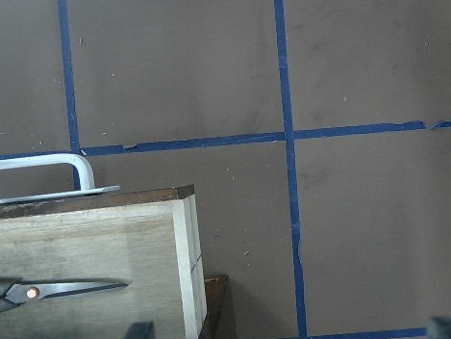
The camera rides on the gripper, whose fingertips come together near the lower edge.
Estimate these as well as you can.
horizontal and vertical gripper correction for the handle at (57, 158) - 23.7 centimeters to the left / 3.4 centimeters up
forward reach from the jaw tips to the handle at (57, 158) - 34.5 centimeters
